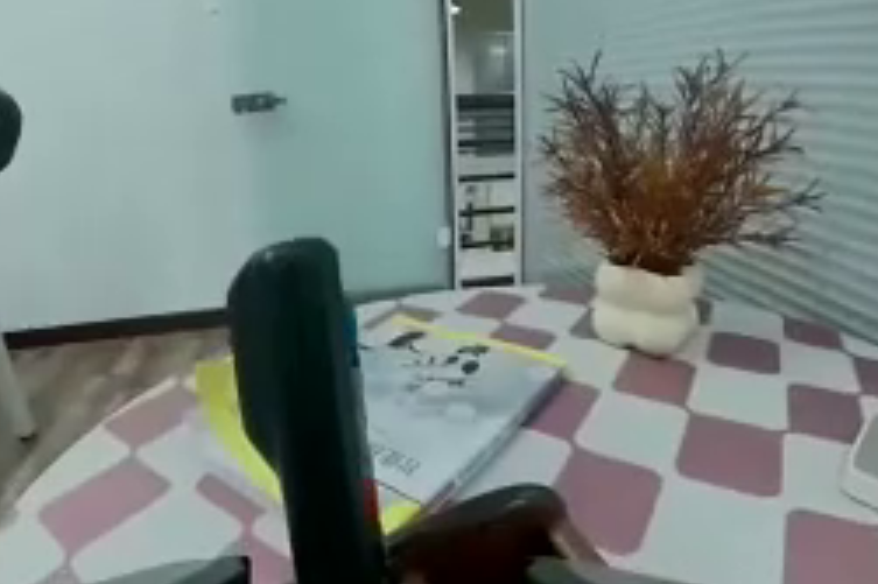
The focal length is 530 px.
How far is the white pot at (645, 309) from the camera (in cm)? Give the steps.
Physical span ≈ 9.8 cm
Opposite edges: (592, 309), (697, 309)
Apparent span = 697 - 592 = 105 px
Depth = focal length * physical span / apparent span = 530 * 9.8 / 105 = 49.5 cm
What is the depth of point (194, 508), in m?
0.32
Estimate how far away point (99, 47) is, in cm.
191.0
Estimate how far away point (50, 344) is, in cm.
233.5
